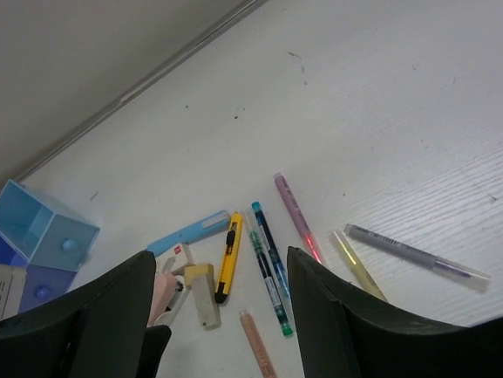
Which side of the image is free of the white cardboard staple box seen at column 3, row 281, left or right? Answer in JSON.
Answer:
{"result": "right"}
Which way, left or right, would I slide the gripper in a photo edit to move it toward the white eraser seen at column 175, row 259? Answer in JSON.
Answer:
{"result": "left"}
